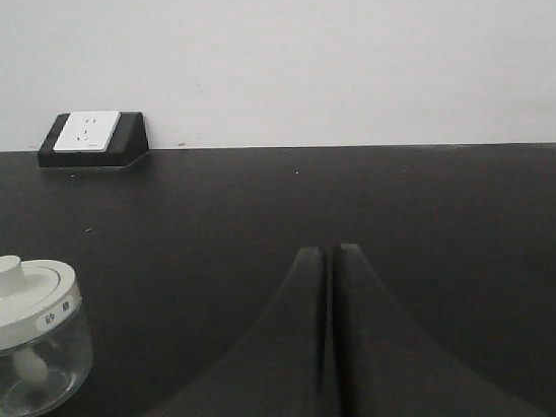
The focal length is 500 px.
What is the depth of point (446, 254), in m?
0.51
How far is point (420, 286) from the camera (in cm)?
46.2
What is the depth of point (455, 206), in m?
0.62
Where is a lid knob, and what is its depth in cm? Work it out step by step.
Position in the image: (12, 277)
Endpoints: (12, 256), (12, 293)
Apparent size = 293 - 256 = 37 px
Actual size ≈ 2.4 cm
Depth = focal length · actual size / apparent size = 500 · 2.4 / 37 = 32.4 cm
